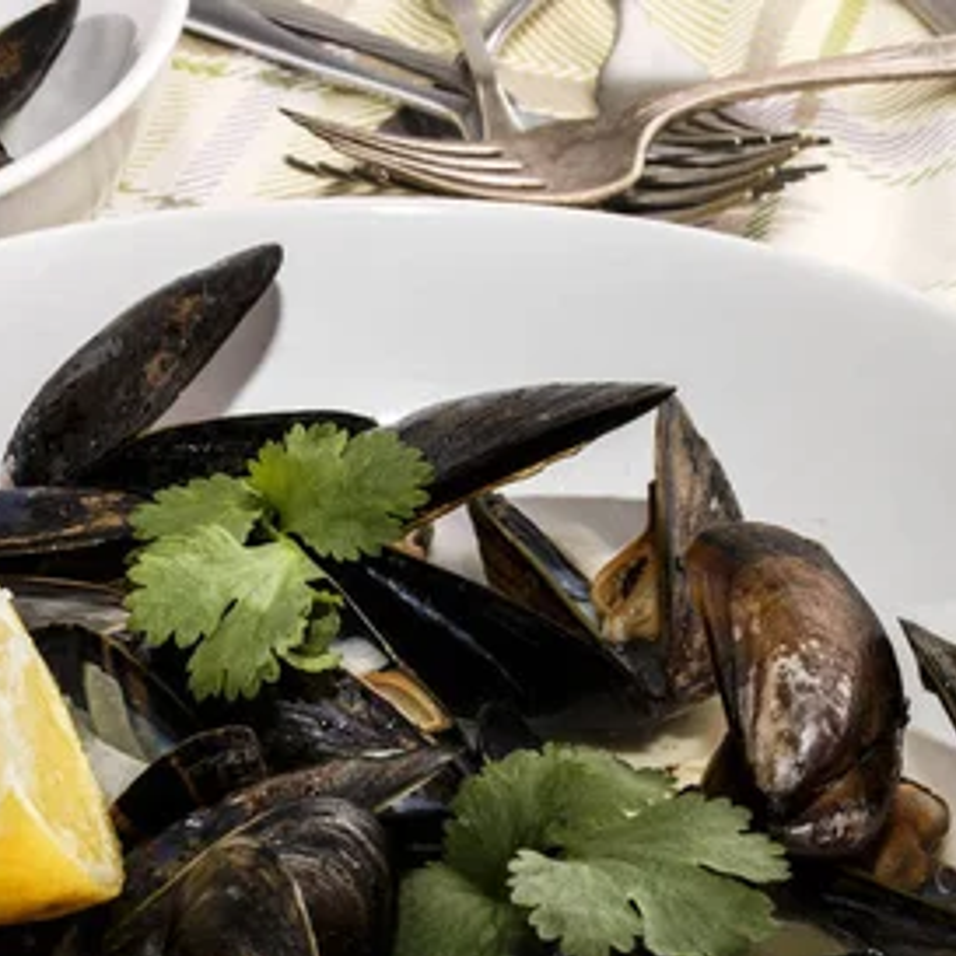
Question: Nearer to camera: the cilantro sprig at [572, 884], or the silver fork at [635, 131]?
Answer: Should be the cilantro sprig.

